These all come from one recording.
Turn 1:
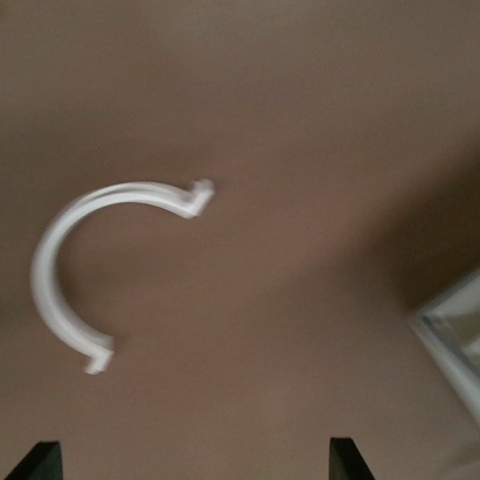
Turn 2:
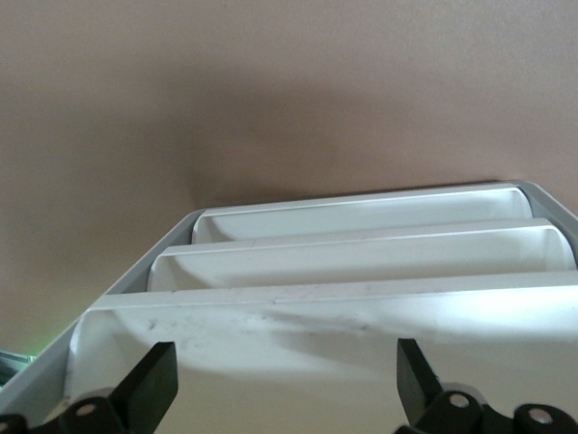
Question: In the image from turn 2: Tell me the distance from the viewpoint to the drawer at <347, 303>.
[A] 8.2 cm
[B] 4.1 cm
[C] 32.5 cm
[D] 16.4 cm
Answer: [D]

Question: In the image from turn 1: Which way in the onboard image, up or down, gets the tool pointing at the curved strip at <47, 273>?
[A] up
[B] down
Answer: [A]

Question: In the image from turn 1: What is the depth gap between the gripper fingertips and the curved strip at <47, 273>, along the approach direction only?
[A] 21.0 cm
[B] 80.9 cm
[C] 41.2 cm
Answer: [A]

